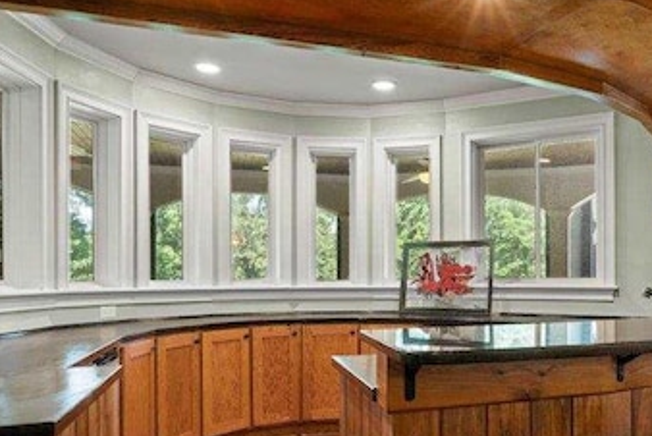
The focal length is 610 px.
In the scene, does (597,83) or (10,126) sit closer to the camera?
(597,83)

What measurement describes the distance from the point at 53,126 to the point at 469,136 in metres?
2.93

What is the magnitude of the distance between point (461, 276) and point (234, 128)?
2.70 metres

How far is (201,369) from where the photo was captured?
4.18 meters

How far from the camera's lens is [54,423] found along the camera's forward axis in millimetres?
1455

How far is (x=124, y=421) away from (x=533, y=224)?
10.5 feet

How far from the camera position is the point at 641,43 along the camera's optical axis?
2.21 m

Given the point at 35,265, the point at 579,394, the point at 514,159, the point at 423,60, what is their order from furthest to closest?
the point at 514,159 > the point at 35,265 > the point at 423,60 > the point at 579,394

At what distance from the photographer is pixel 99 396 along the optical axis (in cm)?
197

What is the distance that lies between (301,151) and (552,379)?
3.84 m

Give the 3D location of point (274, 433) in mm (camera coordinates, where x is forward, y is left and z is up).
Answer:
(4575, 369, -1623)

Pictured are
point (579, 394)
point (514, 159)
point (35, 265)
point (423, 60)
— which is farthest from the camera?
point (514, 159)

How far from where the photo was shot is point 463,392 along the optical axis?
170 cm

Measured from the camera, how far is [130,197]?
15.1ft

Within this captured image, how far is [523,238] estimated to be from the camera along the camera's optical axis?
4.74 metres

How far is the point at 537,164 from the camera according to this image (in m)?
4.74

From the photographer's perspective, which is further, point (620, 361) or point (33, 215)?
point (33, 215)

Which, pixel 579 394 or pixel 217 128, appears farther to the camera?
pixel 217 128

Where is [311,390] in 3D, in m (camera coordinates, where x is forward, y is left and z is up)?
(4.57, 0.10, -1.31)

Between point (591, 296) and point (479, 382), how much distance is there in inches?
115

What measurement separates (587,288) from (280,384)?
238 cm

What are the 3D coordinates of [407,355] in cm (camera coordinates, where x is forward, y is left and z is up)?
(153, -21, -36)

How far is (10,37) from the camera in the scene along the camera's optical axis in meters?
3.70
